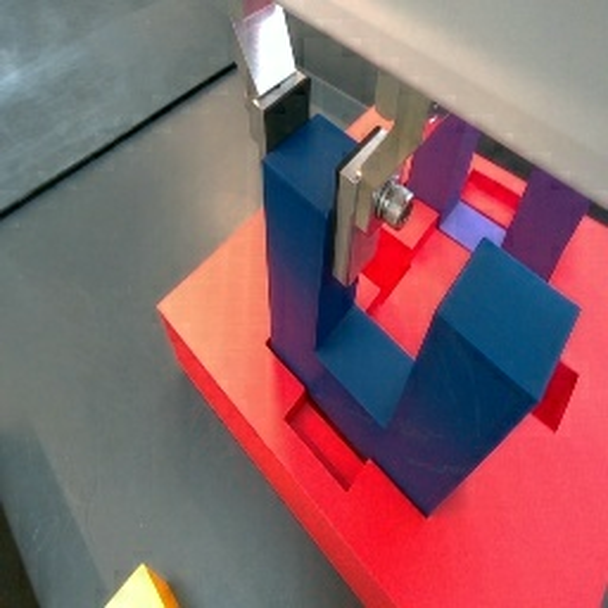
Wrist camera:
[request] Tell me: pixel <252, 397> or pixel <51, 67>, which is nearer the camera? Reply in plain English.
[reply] Of pixel <252, 397> and pixel <51, 67>, the shallower in depth is pixel <252, 397>.
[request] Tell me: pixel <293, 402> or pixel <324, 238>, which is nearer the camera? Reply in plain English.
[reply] Of pixel <293, 402> and pixel <324, 238>, the shallower in depth is pixel <324, 238>.
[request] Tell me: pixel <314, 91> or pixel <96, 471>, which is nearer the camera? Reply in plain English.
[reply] Of pixel <314, 91> and pixel <96, 471>, the shallower in depth is pixel <96, 471>.
